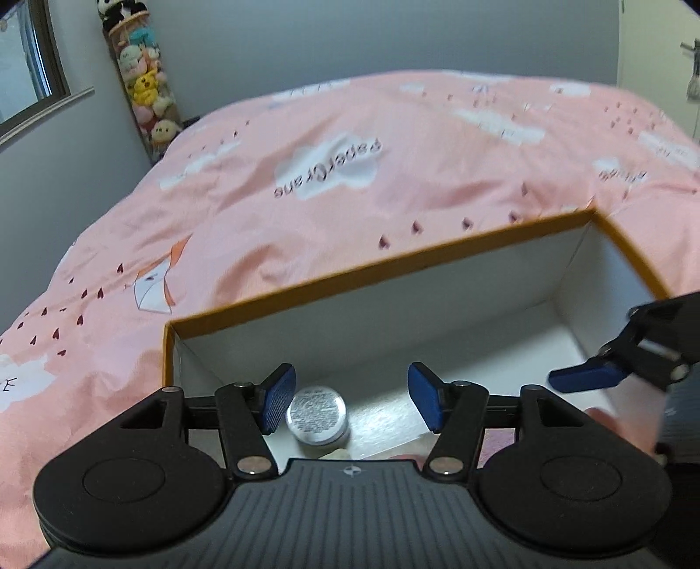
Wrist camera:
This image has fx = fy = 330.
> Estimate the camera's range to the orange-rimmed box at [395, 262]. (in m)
approximately 0.168 m
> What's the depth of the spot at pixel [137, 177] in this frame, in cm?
approximately 147.6 cm
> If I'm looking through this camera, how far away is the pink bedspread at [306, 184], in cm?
approximately 44.4 cm
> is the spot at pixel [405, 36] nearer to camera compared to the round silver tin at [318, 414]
no
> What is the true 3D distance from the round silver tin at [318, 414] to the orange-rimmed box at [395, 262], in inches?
approximately 4.2 in
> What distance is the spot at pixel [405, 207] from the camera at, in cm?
approximately 38.5 cm
